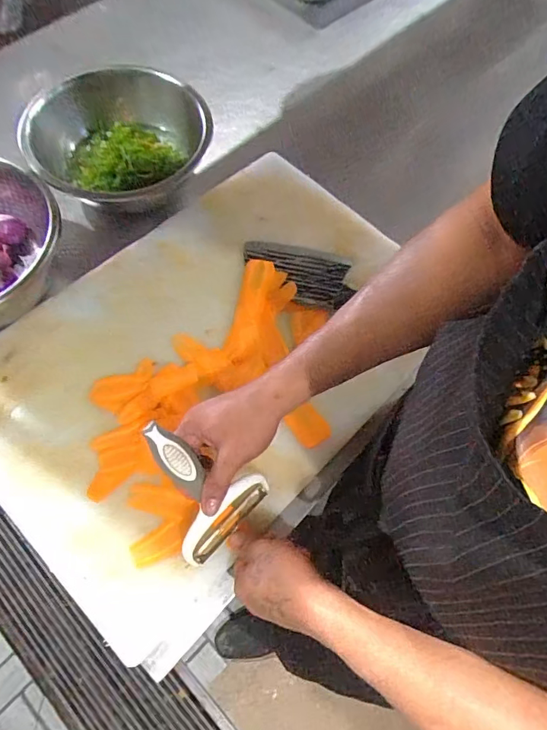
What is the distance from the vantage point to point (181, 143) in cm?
73.4

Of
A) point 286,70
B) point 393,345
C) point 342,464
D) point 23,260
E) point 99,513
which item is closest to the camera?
point 393,345

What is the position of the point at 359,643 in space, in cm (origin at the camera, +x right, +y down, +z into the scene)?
(6.5, 21.1, 34.7)

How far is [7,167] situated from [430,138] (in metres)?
1.229

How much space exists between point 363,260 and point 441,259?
260 millimetres

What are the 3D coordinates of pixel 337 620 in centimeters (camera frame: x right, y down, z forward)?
(5.1, 20.4, 36.6)

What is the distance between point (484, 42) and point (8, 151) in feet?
4.099

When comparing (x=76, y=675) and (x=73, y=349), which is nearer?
(x=73, y=349)

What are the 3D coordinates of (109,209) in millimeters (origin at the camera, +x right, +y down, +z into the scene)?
(-235, -223, 659)

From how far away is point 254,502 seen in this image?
0.503 meters

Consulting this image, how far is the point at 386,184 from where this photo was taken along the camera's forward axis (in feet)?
4.894

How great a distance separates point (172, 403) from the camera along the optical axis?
55.2 centimetres

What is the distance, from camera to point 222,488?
442 mm

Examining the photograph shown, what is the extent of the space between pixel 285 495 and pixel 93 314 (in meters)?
0.339

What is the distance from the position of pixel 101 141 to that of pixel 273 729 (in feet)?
4.239

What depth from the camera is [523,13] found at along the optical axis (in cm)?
125.9

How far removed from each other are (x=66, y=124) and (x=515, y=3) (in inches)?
49.51

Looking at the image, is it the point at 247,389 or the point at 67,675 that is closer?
the point at 247,389

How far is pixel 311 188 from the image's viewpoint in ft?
2.395

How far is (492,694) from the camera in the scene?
0.280m

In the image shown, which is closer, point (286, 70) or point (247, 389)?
point (247, 389)

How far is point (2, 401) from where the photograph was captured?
544mm

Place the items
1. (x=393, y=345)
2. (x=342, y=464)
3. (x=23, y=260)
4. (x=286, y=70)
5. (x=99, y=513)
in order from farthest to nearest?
1. (x=286, y=70)
2. (x=23, y=260)
3. (x=342, y=464)
4. (x=99, y=513)
5. (x=393, y=345)
